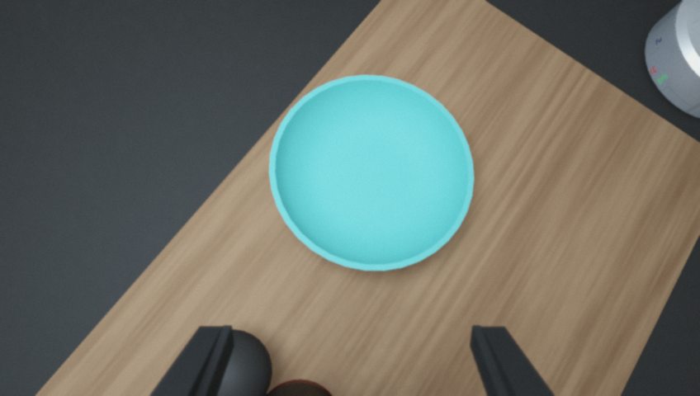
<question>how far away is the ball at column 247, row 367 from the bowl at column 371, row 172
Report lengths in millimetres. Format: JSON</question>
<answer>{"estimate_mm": 126}</answer>
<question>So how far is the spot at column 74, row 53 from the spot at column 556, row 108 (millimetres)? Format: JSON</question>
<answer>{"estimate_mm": 304}</answer>
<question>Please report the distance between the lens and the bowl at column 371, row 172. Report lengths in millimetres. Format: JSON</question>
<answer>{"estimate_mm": 267}</answer>
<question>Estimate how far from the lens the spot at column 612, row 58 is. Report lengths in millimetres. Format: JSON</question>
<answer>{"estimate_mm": 311}</answer>
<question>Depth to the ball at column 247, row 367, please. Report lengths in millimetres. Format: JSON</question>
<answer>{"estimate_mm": 202}</answer>
